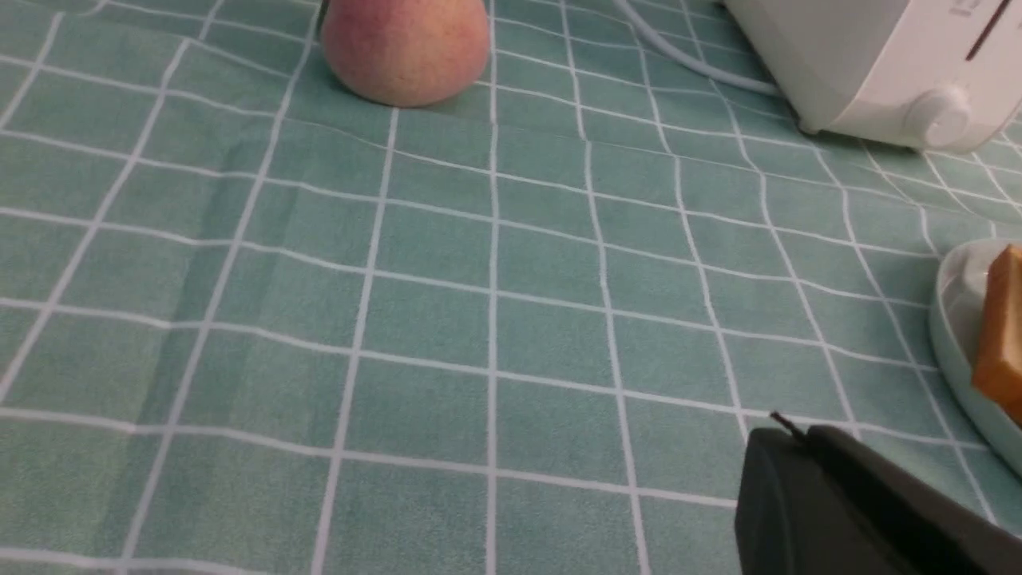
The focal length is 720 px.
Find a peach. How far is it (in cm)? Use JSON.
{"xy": [406, 46], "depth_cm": 30.7}
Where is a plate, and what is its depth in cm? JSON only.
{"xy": [956, 308], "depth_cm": 34.2}
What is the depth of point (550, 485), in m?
0.228
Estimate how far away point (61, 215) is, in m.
0.251
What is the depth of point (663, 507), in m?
0.233
